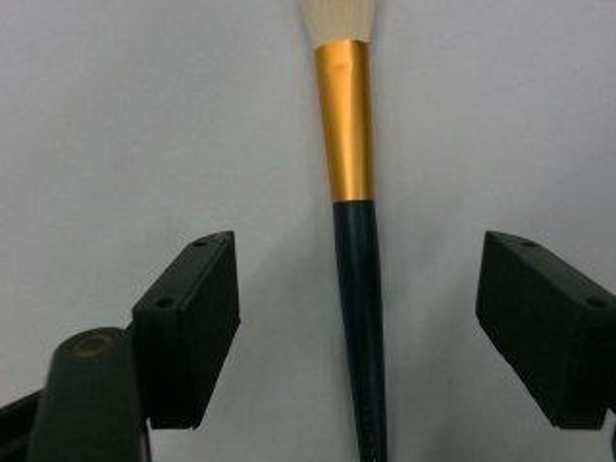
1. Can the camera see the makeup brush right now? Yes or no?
yes
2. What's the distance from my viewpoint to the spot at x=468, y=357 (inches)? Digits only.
5.2
